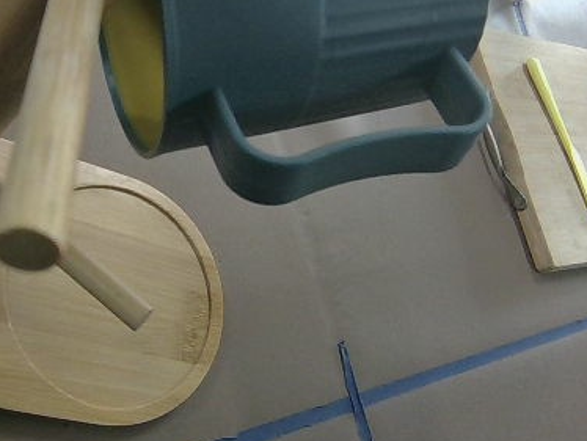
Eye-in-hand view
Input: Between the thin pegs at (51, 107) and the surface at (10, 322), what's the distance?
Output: Around 257 mm
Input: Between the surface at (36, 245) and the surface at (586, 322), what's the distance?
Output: Around 667 mm
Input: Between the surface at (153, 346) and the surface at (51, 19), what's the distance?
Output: Around 278 mm
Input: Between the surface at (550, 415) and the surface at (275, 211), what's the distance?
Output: Around 294 mm
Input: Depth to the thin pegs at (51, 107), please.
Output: Around 108 mm
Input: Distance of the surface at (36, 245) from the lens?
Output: Around 94 mm
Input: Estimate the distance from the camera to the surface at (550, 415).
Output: Around 604 mm
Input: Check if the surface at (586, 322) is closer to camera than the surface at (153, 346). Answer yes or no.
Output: No
